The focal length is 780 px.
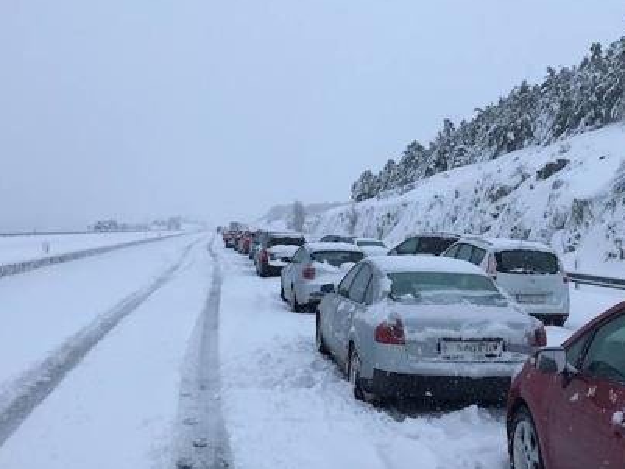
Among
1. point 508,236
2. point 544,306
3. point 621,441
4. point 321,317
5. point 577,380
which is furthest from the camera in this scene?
point 508,236

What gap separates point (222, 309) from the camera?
53.9 feet

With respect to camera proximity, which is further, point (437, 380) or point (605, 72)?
point (605, 72)

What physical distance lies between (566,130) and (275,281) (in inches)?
1968

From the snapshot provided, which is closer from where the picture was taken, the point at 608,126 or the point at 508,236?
the point at 508,236

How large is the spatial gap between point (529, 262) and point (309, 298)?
4512 mm

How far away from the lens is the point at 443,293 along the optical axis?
8.17 m

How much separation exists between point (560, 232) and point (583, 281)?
12765 mm

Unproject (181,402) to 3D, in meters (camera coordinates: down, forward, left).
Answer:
(1.71, 7.99, 1.32)

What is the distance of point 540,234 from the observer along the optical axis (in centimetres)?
3632

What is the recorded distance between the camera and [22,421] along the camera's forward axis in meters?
7.32

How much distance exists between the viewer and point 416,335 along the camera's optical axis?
736cm

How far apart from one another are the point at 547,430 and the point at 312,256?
480 inches

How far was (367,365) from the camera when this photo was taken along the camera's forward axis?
7.66 meters

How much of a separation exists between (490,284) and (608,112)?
193ft

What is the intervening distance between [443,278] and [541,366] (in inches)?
151

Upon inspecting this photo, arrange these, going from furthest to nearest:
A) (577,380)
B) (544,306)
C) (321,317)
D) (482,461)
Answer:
1. (544,306)
2. (321,317)
3. (482,461)
4. (577,380)

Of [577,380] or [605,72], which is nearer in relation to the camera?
[577,380]

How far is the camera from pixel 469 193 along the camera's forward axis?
54.3m

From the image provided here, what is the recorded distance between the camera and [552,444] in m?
4.70

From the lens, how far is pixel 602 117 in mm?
63289

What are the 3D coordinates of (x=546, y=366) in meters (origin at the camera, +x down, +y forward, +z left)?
(0.82, 4.72, -1.44)

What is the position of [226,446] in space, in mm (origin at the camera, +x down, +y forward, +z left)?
(1737, 6422, 699)
